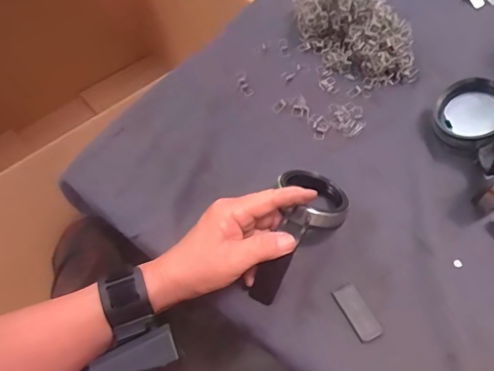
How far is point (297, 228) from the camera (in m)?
0.389
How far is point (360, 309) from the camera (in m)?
0.396
